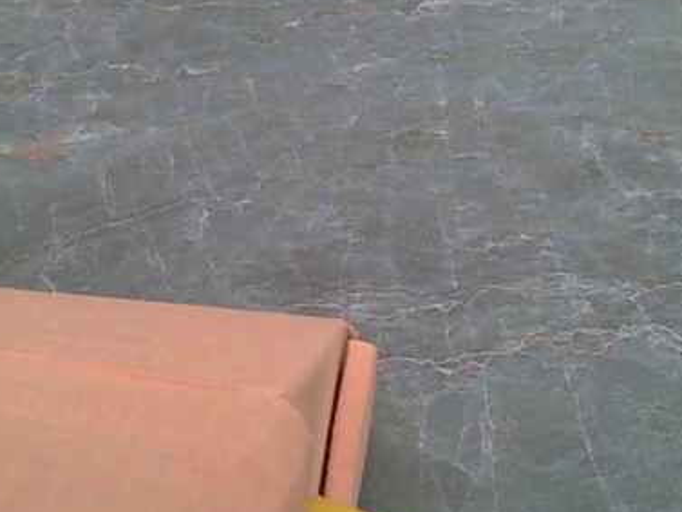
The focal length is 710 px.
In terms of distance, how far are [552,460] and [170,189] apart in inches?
5.63

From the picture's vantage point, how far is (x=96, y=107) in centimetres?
25.9

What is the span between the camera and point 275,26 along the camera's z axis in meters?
0.279

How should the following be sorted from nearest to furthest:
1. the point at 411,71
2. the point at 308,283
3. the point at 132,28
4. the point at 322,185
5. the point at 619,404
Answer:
the point at 619,404, the point at 308,283, the point at 322,185, the point at 411,71, the point at 132,28

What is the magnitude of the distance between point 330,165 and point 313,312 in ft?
0.183

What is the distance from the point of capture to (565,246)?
21.1 centimetres

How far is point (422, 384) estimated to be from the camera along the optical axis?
189 mm

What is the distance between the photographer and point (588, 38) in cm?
26.2

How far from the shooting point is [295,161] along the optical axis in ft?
0.777

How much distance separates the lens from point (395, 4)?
28.1 cm

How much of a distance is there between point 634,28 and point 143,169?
0.603 feet

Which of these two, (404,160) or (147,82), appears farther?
(147,82)

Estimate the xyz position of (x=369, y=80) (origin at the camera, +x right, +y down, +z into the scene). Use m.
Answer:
(0.010, -0.063, 0.257)

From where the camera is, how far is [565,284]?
0.204 m

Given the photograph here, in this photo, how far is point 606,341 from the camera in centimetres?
19.3

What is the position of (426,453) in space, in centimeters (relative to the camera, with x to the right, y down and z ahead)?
(2.1, 5.0, 17.8)

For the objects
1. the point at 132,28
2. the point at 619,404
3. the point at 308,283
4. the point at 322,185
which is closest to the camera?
the point at 619,404

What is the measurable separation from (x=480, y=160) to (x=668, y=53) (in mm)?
83

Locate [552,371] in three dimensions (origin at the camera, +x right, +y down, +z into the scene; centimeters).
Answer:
(5.5, 3.1, 18.9)

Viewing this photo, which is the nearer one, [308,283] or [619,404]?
[619,404]

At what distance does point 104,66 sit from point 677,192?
0.685 ft

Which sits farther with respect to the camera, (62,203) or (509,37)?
(509,37)

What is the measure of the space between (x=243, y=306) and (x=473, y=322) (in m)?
0.066
